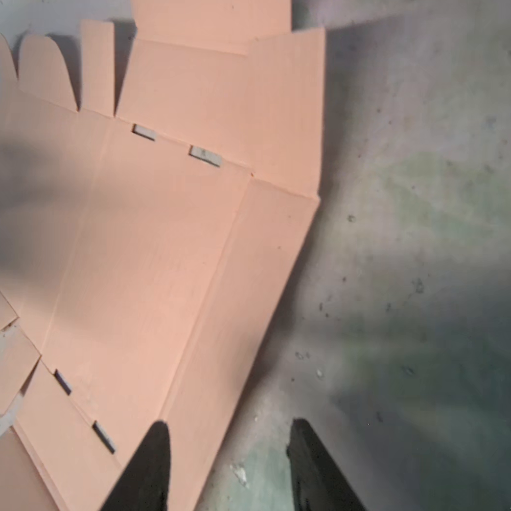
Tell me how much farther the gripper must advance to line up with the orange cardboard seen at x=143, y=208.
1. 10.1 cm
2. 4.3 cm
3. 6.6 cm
1.

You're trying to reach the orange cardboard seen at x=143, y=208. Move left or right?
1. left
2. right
1.

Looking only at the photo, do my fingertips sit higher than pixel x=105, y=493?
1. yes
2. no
1.

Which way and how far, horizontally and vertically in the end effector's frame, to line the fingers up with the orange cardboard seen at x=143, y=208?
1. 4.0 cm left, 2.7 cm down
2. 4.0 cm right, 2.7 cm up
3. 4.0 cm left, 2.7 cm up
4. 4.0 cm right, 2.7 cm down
3.

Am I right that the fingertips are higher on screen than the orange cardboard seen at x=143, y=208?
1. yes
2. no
2.

